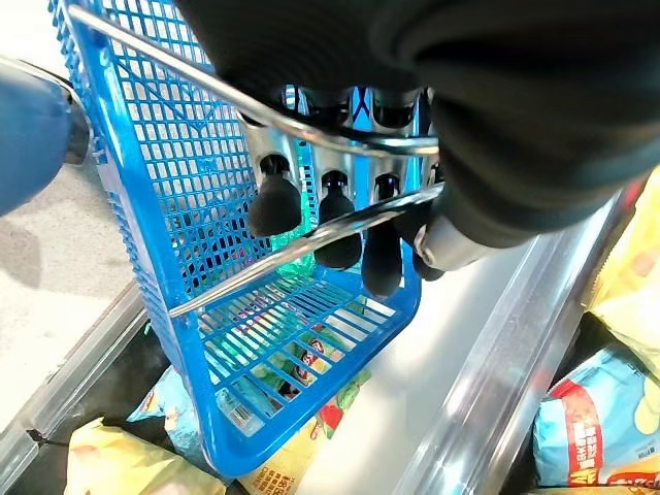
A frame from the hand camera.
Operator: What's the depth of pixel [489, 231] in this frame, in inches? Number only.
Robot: 2.9
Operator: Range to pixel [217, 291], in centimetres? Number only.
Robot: 14.8
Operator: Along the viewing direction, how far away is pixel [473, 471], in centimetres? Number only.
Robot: 20.8
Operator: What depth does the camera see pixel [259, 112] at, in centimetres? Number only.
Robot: 8.6
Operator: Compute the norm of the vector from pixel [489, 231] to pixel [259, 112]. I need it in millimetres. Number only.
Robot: 66
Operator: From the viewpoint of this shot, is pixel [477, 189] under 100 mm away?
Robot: yes
